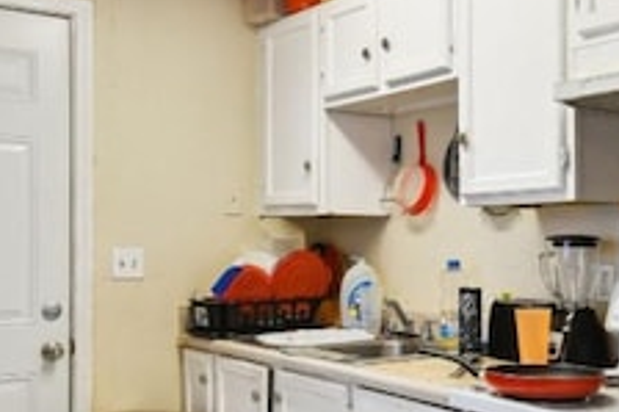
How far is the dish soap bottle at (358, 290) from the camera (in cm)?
333.4
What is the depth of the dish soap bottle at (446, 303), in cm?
303.3
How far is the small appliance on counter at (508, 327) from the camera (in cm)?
254.3
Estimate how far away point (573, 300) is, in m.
2.484
